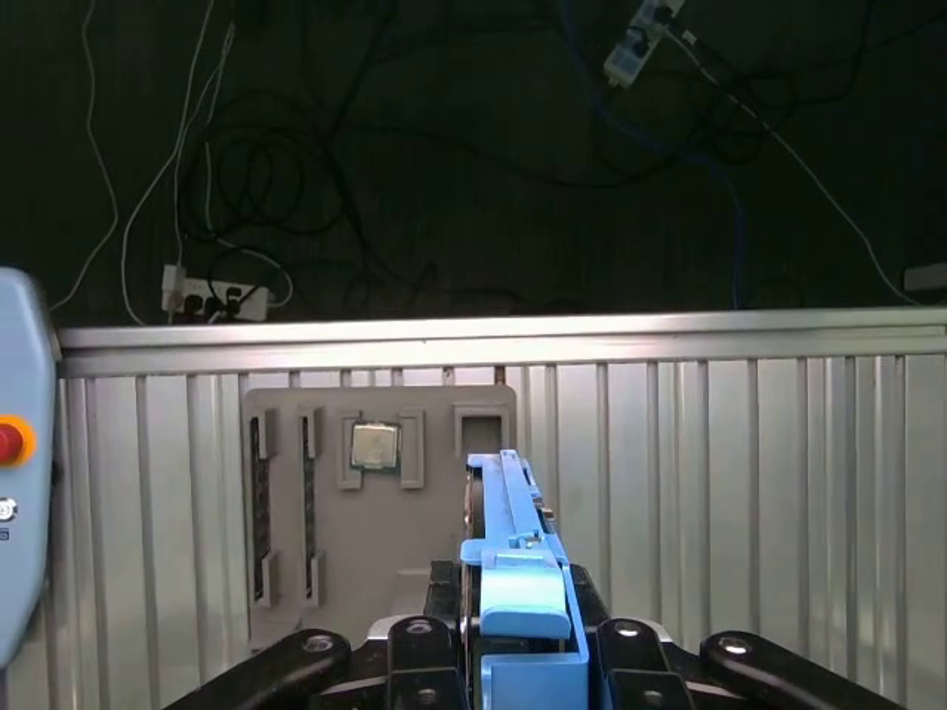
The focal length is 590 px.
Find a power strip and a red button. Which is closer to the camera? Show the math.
Power strip: at (639, 43), depth ≈ 127.8 cm
Red button: at (11, 440), depth ≈ 40.3 cm
Depths: 40.3 < 127.8
Answer: red button
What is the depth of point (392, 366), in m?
0.455
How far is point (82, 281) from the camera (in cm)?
128.6
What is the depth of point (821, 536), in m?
0.467
